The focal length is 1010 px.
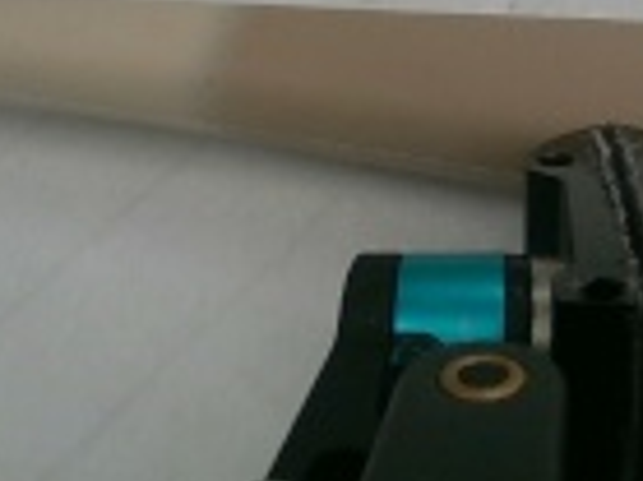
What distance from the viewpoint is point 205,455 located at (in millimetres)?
111

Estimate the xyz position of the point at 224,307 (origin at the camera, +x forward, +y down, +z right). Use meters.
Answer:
(0.119, 0.007, -0.010)

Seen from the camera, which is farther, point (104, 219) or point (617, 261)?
point (104, 219)

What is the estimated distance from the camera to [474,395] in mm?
68

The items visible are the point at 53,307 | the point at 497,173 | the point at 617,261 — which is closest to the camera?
the point at 617,261

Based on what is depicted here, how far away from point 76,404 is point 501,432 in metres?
0.07

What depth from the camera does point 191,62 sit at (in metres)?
0.10

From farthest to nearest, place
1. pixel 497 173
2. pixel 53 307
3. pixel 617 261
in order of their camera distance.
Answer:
1. pixel 53 307
2. pixel 497 173
3. pixel 617 261

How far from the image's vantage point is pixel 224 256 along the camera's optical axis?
0.401 ft

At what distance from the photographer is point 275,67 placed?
0.10 meters

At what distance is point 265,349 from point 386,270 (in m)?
0.03

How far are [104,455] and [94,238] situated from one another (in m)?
0.03

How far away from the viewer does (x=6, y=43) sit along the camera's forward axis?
0.384 feet

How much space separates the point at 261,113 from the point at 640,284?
1.76 inches

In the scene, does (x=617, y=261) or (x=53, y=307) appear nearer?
(x=617, y=261)

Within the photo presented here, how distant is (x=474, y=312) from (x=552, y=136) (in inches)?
0.88

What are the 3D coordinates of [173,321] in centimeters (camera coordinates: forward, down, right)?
(12.0, 0.9, -1.6)

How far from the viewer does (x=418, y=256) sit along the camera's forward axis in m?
0.09

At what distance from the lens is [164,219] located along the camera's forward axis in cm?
12.7

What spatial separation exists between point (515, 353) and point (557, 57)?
36 mm

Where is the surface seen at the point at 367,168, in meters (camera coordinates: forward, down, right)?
(0.108, -0.008, 0.005)

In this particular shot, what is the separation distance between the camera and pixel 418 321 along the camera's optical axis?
3.26 inches
